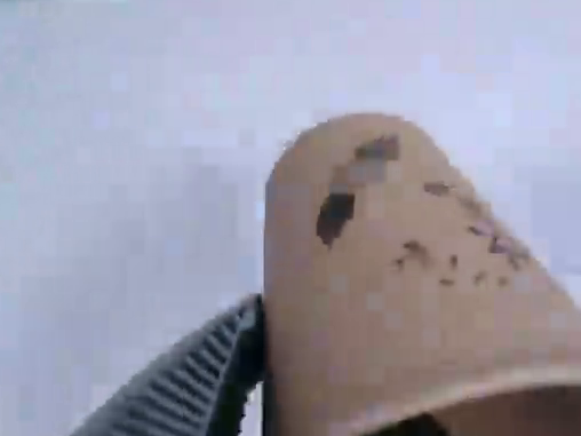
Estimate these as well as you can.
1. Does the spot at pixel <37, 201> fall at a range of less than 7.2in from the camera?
no
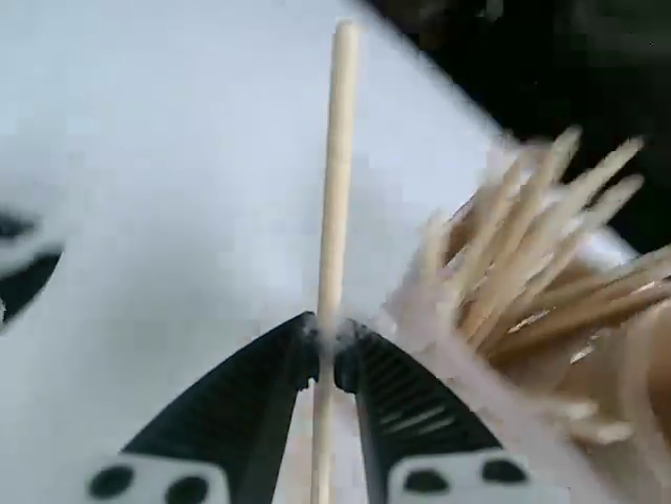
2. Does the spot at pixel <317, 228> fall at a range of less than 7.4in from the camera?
no
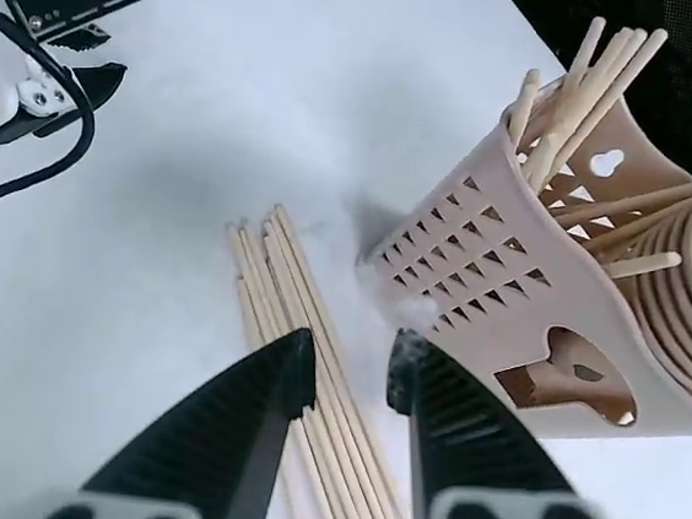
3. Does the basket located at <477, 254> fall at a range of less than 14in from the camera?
yes
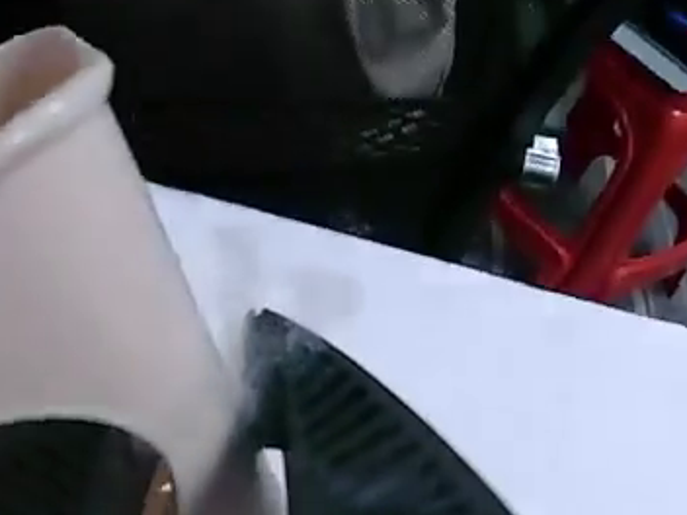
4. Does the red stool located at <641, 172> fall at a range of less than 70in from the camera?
yes
